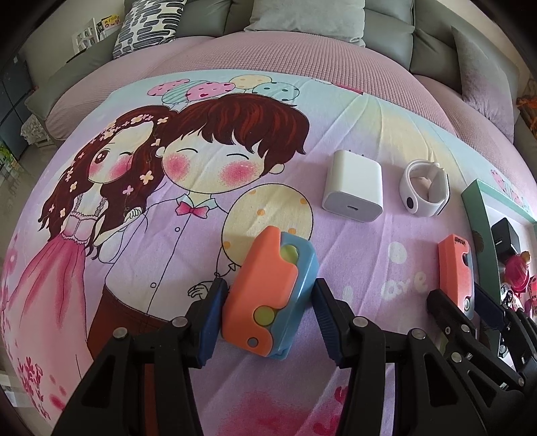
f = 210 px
If the white smartwatch near (429, 206) tows the orange-and-blue toy near (263, 309) behind it, which way is the pair heading in the image, right or left?
=> right
Going left to right through the image, is the orange-and-blue toy near (263, 309) the first of the white smartwatch near (429, 206) and the orange-and-blue toy near (263, 309) you would count?
=> yes
Using top-left origin pixel coordinates, which of the white charger near (353, 189) or the orange-and-blue toy near (263, 309) has the maximum vertical coordinate?
=> the orange-and-blue toy
Sliding a ruler held flat across the picture from its top edge downward, which of the white smartwatch near (429, 206) or the orange-and-blue toy near (263, 309) does the ruler reach first?
=> the white smartwatch
